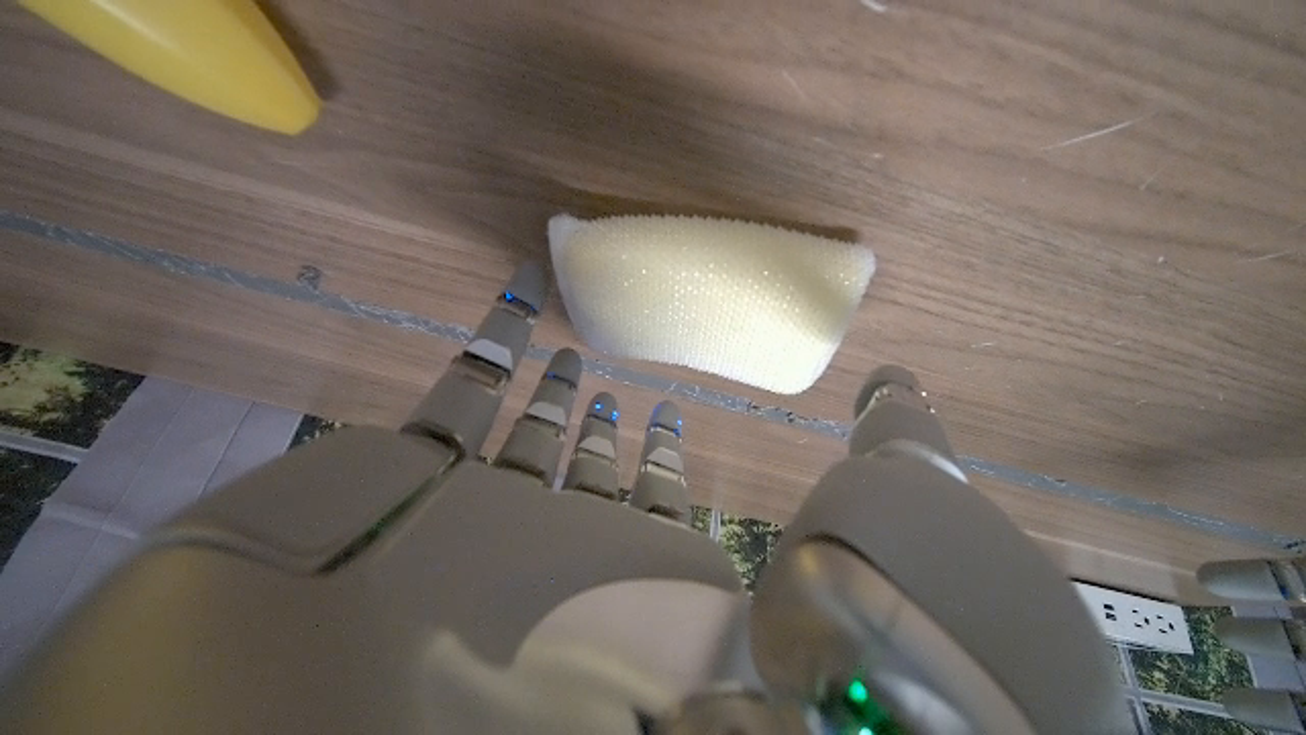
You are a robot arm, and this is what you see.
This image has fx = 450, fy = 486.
Question: The sponge length?
(A) 4.9 centimetres
(B) 7.1 centimetres
(C) 10.5 centimetres
(D) 15.4 centimetres
Answer: C

Question: distance from the toy banana @ column 174, row 56 to the sponge @ column 713, row 297?
(A) 63.9 centimetres
(B) 14.6 centimetres
(C) 133.8 centimetres
(D) 30.5 centimetres
Answer: B

Question: How far is the sponge from me, looking through this camera?
(A) 7.9 centimetres
(B) 4.0 centimetres
(C) 30.8 centimetres
(D) 15.6 centimetres
Answer: D

